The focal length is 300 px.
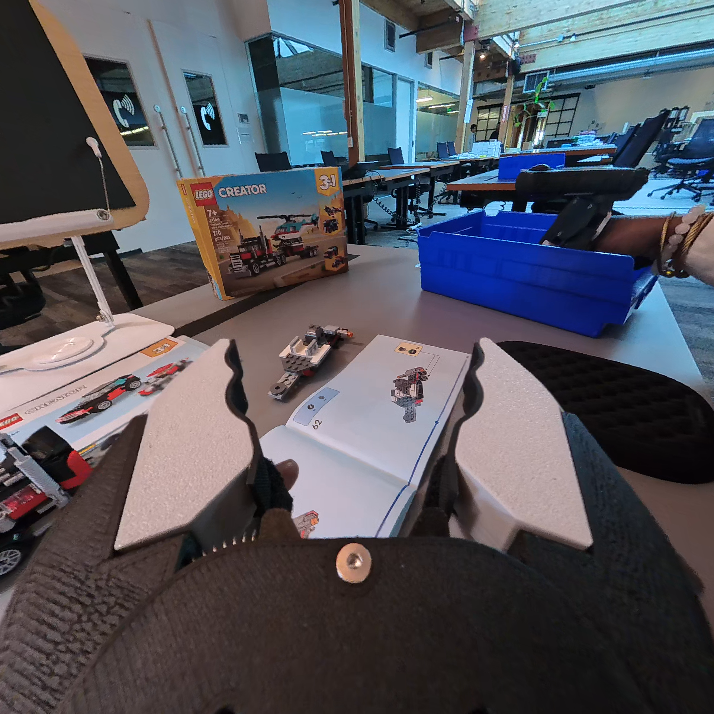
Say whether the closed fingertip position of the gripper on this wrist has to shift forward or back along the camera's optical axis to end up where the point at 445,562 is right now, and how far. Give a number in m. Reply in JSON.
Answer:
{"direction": "back", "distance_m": 0.094}

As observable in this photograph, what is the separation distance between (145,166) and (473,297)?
196.45 inches

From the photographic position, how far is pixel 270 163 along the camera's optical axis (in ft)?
9.222

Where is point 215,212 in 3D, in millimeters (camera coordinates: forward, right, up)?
(474, -225, 228)

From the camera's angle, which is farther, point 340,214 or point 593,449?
point 340,214

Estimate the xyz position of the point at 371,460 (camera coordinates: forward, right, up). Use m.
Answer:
(0.234, 0.011, -0.081)

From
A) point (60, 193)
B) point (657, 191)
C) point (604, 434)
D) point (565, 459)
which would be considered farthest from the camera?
point (657, 191)

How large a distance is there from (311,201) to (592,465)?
22.65 inches

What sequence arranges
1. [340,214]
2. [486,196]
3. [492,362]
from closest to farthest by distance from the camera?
[492,362] < [340,214] < [486,196]

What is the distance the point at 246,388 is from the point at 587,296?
395 mm

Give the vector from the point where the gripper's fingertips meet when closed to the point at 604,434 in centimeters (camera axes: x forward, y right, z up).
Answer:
(7.8, 18.3, -6.7)

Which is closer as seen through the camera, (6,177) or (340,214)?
(6,177)

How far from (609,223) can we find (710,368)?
1.703 m

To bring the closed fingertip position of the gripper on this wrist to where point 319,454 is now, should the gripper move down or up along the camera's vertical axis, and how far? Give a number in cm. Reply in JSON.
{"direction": "down", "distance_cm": 8.8}

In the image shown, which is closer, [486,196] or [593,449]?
[593,449]

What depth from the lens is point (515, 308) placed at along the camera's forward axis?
0.415 m

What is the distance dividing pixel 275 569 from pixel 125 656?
0.021m

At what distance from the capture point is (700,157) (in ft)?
14.556

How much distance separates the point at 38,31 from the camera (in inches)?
12.81

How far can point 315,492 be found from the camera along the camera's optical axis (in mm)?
212

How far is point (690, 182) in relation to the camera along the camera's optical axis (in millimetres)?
4589

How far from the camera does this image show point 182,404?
8.8 cm

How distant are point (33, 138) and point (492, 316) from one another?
58.1 centimetres

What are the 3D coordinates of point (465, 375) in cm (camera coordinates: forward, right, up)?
(31.3, 11.4, -1.9)

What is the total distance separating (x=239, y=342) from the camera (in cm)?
40.9

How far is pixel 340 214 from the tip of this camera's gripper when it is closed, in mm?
509

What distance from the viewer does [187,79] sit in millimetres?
3961
